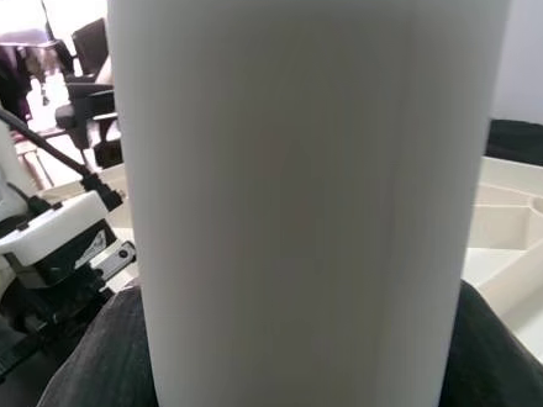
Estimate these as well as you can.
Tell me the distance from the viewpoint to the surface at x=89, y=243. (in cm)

It's 23 cm away.

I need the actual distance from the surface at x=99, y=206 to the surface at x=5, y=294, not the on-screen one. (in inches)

roughly 3 in

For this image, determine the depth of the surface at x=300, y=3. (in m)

0.05 m.

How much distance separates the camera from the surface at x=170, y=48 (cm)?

About 5 cm.

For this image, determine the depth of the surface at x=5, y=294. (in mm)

It's roughly 250 mm from the lens.

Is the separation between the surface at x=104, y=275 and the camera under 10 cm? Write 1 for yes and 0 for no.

0

